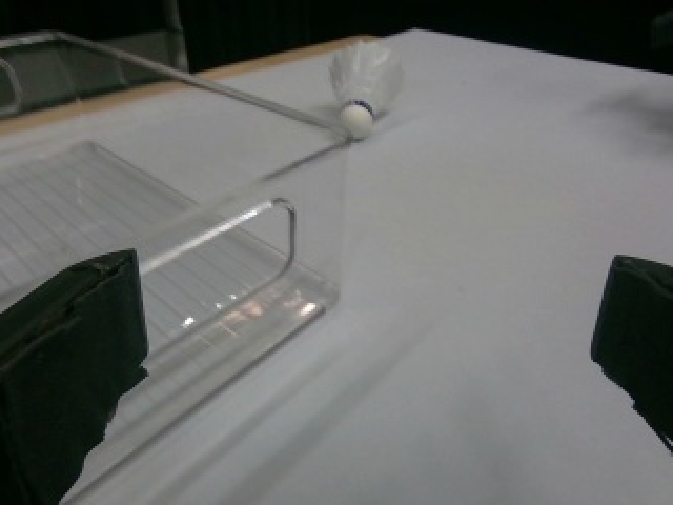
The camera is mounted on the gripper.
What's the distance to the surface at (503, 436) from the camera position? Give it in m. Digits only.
0.160

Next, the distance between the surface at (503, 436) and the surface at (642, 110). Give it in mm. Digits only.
403

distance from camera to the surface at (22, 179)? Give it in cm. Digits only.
29.3

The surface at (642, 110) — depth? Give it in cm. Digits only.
42.9

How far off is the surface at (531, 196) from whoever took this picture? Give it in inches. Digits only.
11.7

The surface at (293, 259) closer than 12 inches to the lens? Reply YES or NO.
YES.

